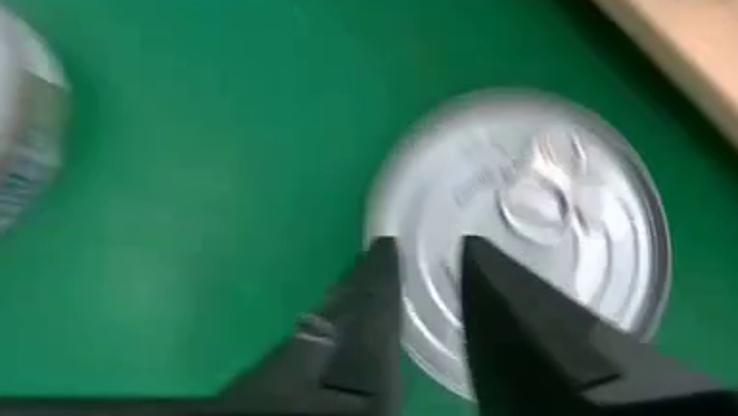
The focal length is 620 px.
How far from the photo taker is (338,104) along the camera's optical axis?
209 mm

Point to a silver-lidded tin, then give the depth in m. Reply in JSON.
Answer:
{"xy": [541, 236], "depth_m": 0.170}

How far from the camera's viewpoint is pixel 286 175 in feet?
0.68

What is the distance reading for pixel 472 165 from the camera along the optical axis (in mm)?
171

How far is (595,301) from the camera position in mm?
170

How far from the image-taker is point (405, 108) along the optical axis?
0.21 meters

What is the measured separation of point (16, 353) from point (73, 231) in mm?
41

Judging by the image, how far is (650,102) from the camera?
0.21m

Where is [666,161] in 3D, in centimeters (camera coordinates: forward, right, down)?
(21.1, 10.2, -1.6)

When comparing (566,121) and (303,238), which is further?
(303,238)

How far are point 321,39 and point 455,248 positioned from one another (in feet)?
0.29

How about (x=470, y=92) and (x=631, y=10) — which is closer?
(x=631, y=10)

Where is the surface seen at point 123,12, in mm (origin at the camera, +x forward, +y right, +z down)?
(209, -83, -66)

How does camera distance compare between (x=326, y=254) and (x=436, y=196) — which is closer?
(x=436, y=196)

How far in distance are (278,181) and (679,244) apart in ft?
0.45

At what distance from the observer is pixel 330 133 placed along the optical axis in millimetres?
208

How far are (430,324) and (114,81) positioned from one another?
0.13 m

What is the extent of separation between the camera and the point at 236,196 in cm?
20.5
